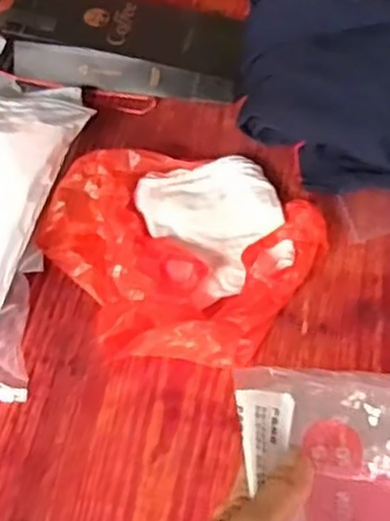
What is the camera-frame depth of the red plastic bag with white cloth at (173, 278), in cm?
81.4
